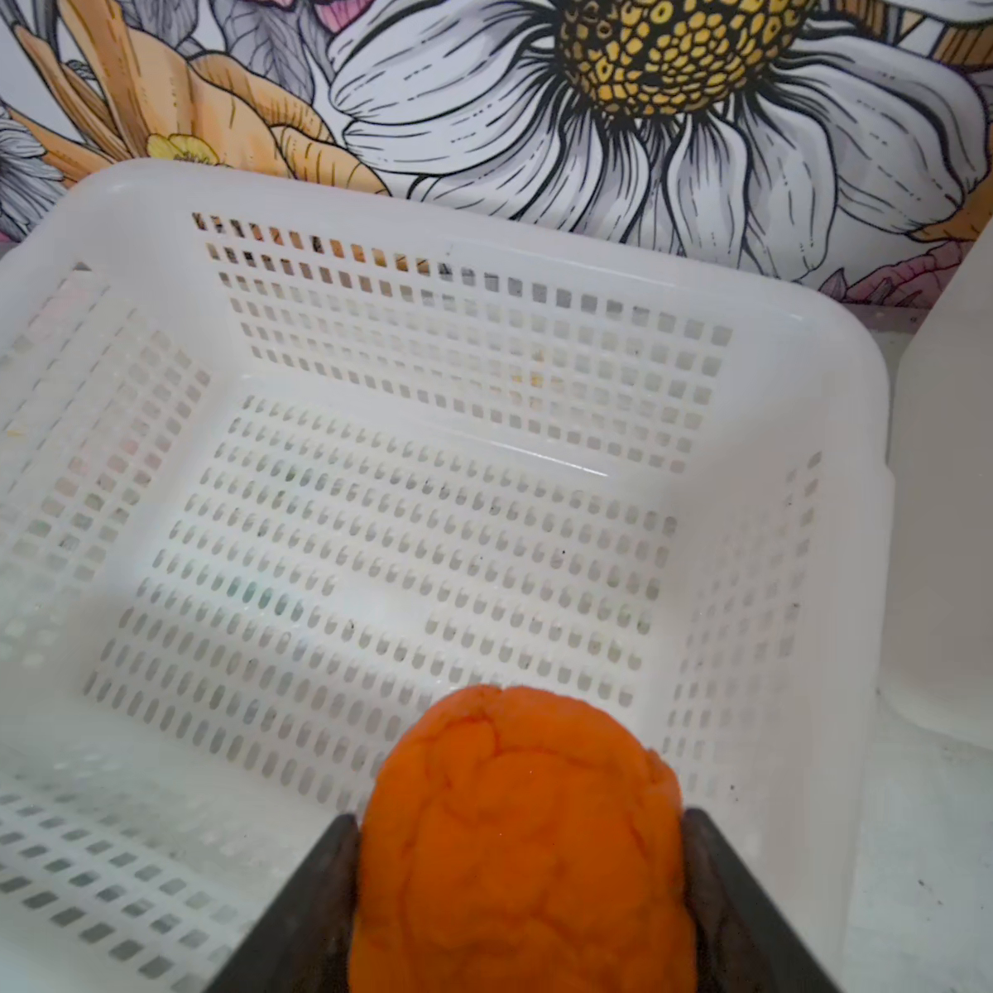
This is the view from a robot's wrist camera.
Operator: Gripper needs to go left or right to reach the white perforated basket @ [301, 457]? Reply in plain English.
Robot: Horizontally, the white perforated basket is offset from the gripper to the left.
Operator: What forward distance along the gripper's axis separates the fingertips from the white perforated basket? Reply in plain English.
Robot: The axial distance from the jaws to the white perforated basket is 23.3 centimeters.
Operator: What is the depth value of the orange? Reply in plain English.
Robot: The orange lies at roughly 7.8 centimeters from the camera.
